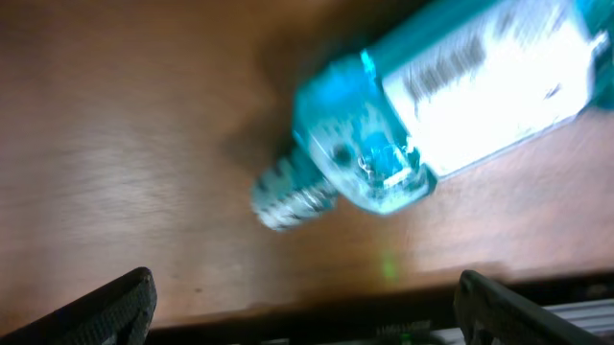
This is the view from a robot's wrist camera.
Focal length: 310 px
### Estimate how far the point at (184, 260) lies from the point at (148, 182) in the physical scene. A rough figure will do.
7 cm or so.

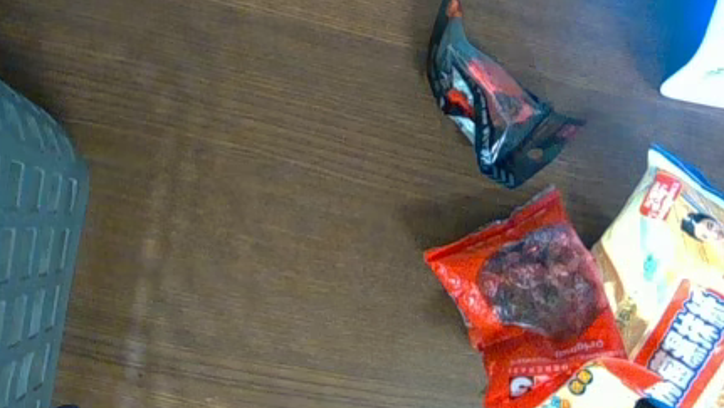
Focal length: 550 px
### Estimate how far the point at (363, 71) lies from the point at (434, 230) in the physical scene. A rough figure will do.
13 cm or so.

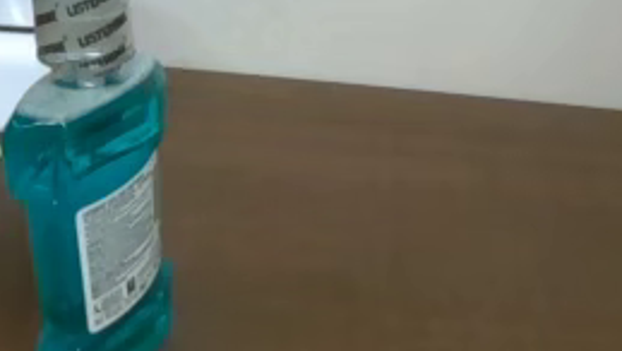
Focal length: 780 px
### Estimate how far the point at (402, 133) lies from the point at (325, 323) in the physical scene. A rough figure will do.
22 cm or so.

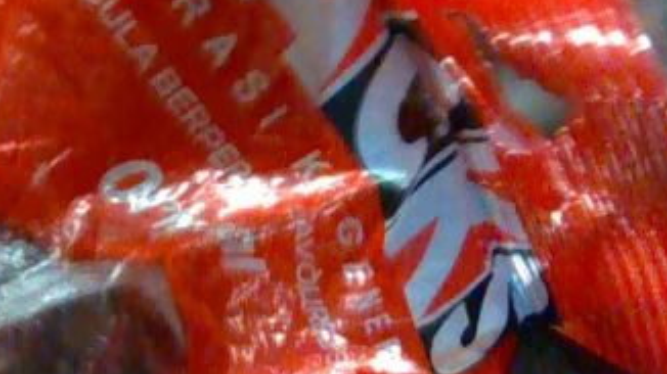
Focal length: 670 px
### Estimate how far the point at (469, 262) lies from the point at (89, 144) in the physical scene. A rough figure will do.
5 cm or so.

